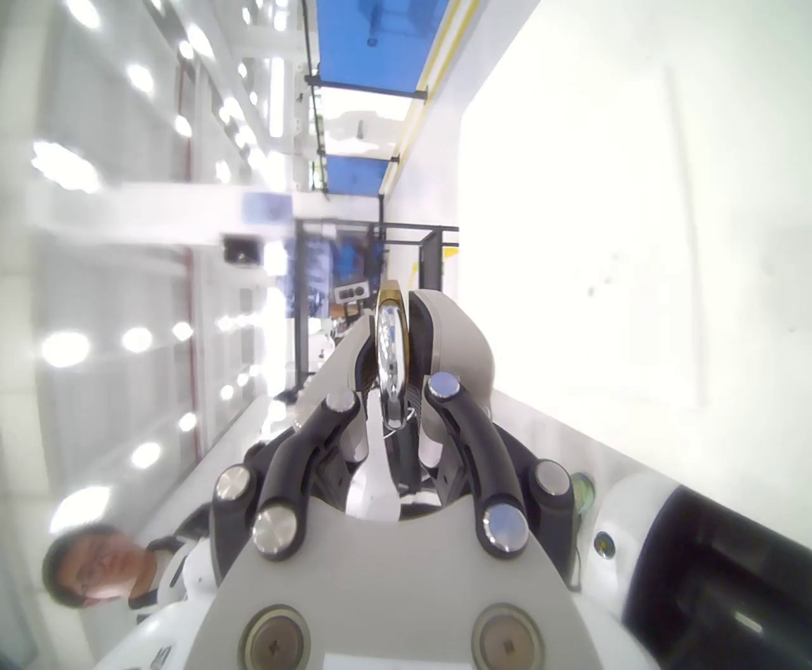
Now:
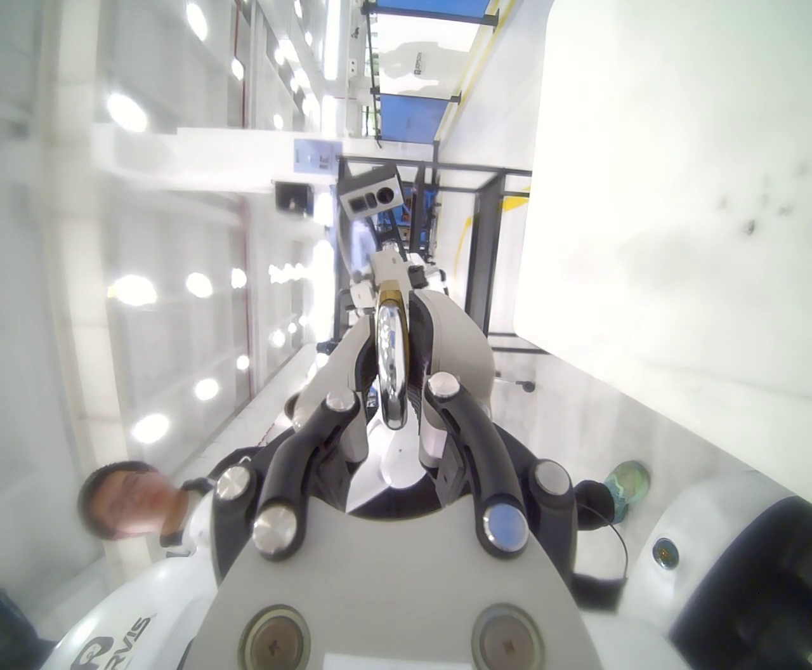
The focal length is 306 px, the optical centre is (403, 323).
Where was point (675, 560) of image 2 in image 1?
[612, 550]
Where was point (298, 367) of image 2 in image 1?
[250, 422]
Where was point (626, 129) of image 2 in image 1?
[520, 217]
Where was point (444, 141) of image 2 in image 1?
[388, 195]
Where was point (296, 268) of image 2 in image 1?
[247, 316]
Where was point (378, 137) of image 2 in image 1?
[325, 190]
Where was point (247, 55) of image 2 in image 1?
[192, 112]
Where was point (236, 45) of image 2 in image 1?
[181, 103]
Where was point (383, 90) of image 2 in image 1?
[329, 150]
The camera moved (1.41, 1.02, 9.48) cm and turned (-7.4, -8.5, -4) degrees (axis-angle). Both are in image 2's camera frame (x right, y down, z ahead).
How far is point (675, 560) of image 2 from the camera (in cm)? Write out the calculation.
Match in image 1: (612, 550)
Lens distortion: too large to triangulate
Depth by eye ≈ 45.7 cm
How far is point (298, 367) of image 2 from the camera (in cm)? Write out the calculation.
Match in image 1: (250, 422)
Lens distortion: small
With the camera's turn undone = (250, 422) rotated by (7.4, 8.5, 4) degrees = (302, 367)
Shift in x = 302 - 298 = 4 px, too small to triangulate
Depth by eye ≈ 561.1 cm
